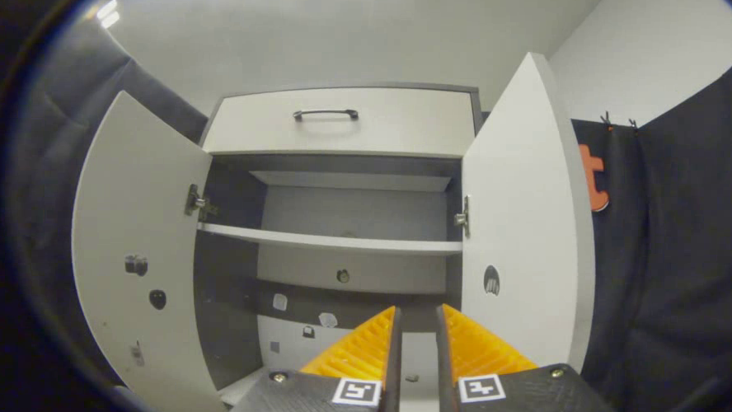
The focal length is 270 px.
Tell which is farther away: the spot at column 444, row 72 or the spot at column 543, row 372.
The spot at column 444, row 72
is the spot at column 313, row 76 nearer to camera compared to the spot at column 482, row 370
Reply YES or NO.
NO
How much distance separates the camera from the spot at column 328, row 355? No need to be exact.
4 inches
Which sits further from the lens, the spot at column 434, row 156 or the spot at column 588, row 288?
The spot at column 434, row 156
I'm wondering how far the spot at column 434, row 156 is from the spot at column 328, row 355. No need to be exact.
14 inches
